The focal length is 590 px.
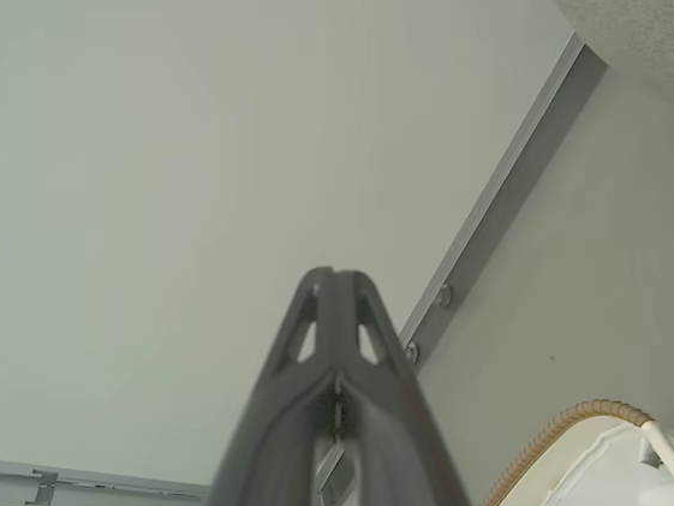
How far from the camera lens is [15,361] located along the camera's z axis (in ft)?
2.358

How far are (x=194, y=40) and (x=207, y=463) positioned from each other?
61.4 centimetres

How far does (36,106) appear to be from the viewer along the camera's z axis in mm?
568

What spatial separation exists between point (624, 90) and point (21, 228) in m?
0.686

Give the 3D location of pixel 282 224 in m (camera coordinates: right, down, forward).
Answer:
(-0.064, -0.034, 0.699)

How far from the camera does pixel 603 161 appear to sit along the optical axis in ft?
2.182

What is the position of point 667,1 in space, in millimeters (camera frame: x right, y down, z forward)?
(138, -105, 245)

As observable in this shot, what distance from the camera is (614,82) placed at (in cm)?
67.8

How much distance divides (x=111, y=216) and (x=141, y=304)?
0.125 meters

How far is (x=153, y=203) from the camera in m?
0.651

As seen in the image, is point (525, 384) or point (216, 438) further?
point (216, 438)

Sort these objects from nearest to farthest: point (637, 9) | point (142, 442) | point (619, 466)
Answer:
point (637, 9), point (619, 466), point (142, 442)

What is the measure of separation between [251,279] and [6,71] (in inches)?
13.74

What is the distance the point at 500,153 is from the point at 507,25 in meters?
0.148

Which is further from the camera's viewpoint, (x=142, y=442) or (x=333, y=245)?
(x=142, y=442)

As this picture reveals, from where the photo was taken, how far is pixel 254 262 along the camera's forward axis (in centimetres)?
71.8

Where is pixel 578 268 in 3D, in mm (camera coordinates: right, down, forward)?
(267, 18, 661)

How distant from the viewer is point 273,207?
2.244 ft

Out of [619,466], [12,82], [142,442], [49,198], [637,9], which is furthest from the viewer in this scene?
[142,442]

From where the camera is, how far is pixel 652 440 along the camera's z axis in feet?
1.191

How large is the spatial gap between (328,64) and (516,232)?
337 mm

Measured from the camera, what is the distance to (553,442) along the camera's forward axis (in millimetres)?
459

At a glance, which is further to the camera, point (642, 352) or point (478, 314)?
point (478, 314)
